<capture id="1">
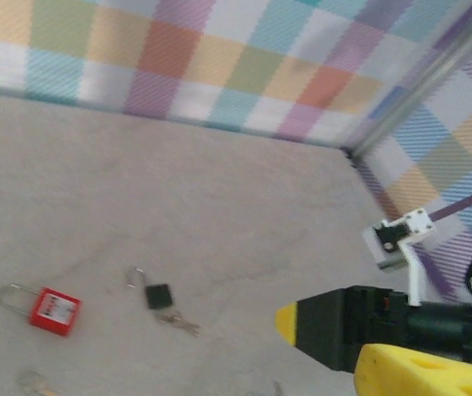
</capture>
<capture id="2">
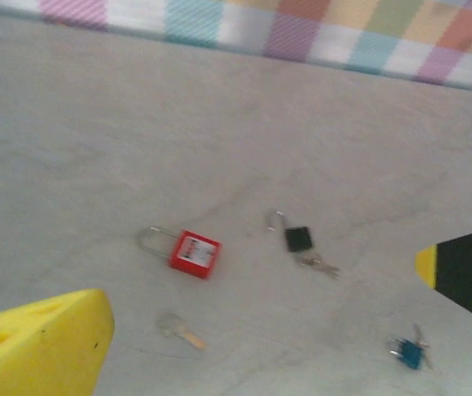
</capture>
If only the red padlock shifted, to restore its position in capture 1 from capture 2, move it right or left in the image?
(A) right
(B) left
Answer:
B
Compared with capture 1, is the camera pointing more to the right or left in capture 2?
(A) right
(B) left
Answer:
B
